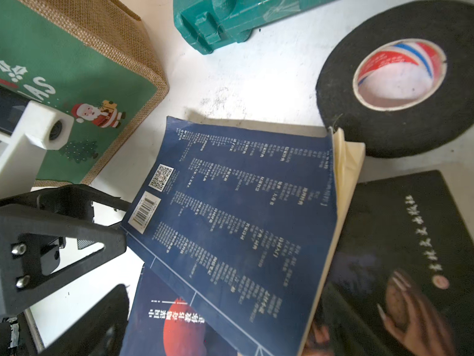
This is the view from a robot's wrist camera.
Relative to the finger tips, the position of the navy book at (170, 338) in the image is lower.
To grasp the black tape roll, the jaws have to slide right.
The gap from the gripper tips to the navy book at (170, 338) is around 83 millimeters.
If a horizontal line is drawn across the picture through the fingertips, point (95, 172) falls above it.
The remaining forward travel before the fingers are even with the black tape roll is 55 millimeters.
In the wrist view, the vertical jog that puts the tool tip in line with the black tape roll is 57 millimeters up.
